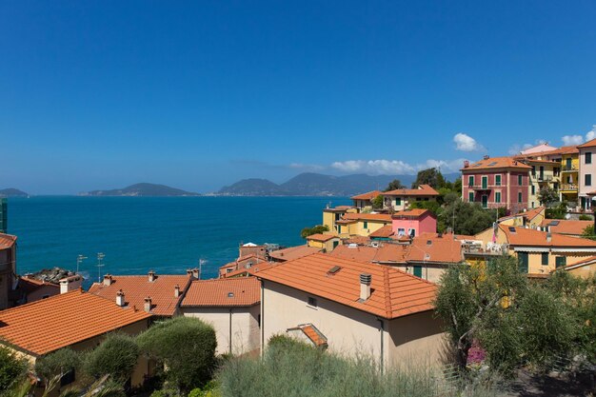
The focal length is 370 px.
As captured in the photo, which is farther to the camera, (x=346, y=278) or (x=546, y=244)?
(x=546, y=244)

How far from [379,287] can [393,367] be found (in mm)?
4493

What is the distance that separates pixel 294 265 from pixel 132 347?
310 inches

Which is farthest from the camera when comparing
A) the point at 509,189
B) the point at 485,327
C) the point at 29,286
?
the point at 509,189

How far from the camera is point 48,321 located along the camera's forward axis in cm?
1606

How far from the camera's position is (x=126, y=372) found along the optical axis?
44.9 feet

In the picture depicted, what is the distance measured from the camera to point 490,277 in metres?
13.0

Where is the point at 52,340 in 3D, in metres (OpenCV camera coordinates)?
(-9.93, 5.75, 15.00)

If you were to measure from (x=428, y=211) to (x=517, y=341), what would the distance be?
37.2 metres

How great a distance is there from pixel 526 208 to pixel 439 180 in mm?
23537

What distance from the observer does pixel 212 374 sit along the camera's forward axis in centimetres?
1568

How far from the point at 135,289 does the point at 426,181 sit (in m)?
57.9

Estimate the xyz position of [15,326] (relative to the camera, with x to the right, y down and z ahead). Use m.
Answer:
(-11.54, 5.21, 15.13)

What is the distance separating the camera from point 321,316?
15.1 metres

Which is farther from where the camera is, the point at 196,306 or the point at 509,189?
the point at 509,189

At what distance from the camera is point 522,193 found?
154 feet

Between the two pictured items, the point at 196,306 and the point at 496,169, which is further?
the point at 496,169

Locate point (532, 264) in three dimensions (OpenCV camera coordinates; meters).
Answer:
(13.78, 3.86, 21.73)

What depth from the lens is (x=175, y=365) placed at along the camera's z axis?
49.3 feet

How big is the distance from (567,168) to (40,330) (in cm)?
5847

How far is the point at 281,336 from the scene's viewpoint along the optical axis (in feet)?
47.7

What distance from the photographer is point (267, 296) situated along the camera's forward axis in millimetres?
18031

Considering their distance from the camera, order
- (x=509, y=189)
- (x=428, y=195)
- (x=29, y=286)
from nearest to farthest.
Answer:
(x=29, y=286) < (x=509, y=189) < (x=428, y=195)
